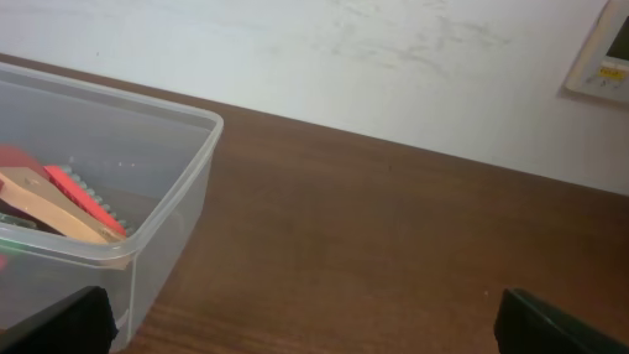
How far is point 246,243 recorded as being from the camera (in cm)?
36.5

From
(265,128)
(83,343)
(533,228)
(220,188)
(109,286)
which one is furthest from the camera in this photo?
(265,128)

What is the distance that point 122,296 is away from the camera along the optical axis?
0.221 m

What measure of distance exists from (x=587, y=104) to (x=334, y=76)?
373mm

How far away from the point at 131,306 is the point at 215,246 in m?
0.123

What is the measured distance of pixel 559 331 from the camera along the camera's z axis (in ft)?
0.246

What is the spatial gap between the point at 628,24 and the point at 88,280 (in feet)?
2.171

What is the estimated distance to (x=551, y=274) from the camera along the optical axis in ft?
1.419

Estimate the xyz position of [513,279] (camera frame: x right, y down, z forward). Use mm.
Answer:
(199, 102, 411)

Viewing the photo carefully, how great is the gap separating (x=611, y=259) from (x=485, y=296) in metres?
0.217

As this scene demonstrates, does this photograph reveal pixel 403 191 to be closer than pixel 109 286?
No

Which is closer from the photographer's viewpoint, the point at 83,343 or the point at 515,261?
the point at 83,343

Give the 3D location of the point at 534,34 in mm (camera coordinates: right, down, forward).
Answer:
(301, -196, 549)

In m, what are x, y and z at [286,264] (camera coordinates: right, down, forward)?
(-0.025, 0.076, 0.356)

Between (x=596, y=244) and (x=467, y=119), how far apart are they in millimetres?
233

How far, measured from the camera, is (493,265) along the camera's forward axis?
42.2cm

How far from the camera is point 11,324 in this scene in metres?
0.244

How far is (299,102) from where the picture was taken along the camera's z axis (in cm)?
62.1

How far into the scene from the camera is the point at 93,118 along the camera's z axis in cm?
34.8

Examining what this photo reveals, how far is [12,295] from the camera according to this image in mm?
224

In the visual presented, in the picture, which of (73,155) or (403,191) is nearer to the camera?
(73,155)

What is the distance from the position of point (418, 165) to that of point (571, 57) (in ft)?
0.845

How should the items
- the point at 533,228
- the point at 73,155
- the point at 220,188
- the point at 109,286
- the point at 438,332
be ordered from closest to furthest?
1. the point at 109,286
2. the point at 438,332
3. the point at 73,155
4. the point at 220,188
5. the point at 533,228
